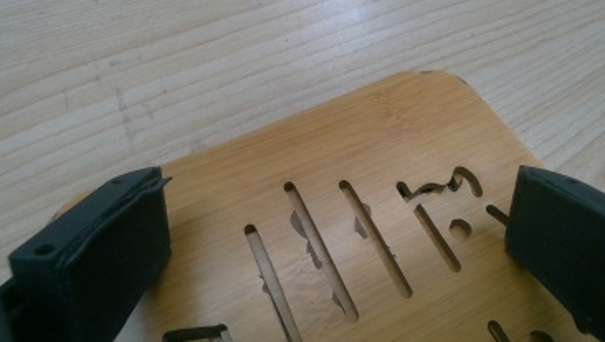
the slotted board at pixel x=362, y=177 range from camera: 11 centimeters.
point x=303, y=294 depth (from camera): 9 centimeters.
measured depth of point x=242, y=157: 11 centimeters.
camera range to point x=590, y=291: 7 centimeters.
